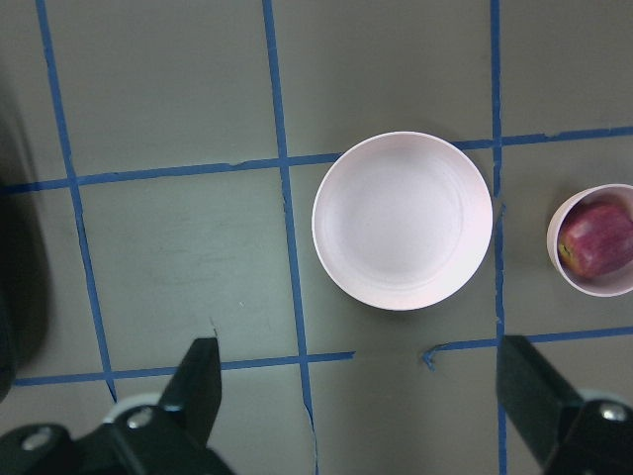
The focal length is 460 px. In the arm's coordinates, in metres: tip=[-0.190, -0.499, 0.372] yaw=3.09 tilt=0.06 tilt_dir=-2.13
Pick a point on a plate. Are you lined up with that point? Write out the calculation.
Plate: at (404, 219)
Spot straight below the gripper: (333, 220)
Gap right in the image: about 0.080 m
Gap up in the image: about -0.001 m
Image right, in the arm's axes = (cos(yaw), sin(yaw)) = (cos(3.09), sin(3.09)) = (-0.999, 0.052)
Image up, in the arm's axes = (-sin(yaw), cos(yaw)) = (-0.052, -0.999)
Move = gap right * image right + gap up * image up = 0.080 * (-0.999, 0.052) + (-0.001) * (-0.052, -0.999) = (-0.080, 0.005) m
Target = tip + move = (-0.190, -0.499) + (-0.080, 0.005) = (-0.270, -0.494) m
Length of the move = sqrt((-0.080)^2 + 0.005^2) = 0.080 m
Lined up (within 0.02 m)? 0.080 >= 0.02, so no
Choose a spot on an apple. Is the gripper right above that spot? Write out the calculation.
Apple: at (595, 241)
Spot straight below the gripper: (333, 220)
Gap right in the image: about 0.265 m
Gap up in the image: about -0.020 m
Image right, in the arm's axes = (cos(yaw), sin(yaw)) = (cos(3.09), sin(3.09)) = (-0.999, 0.052)
Image up, in the arm's axes = (-sin(yaw), cos(yaw)) = (-0.052, -0.999)
Move = gap right * image right + gap up * image up = 0.265 * (-0.999, 0.052) + (-0.020) * (-0.052, -0.999) = (-0.264, 0.034) m
Target = tip + move = (-0.190, -0.499) + (-0.264, 0.034) = (-0.454, -0.465) m
Length of the move = sqrt((-0.264)^2 + 0.034^2) = 0.266 m
Lined up (within 0.02 m)? 0.266 >= 0.02, so no
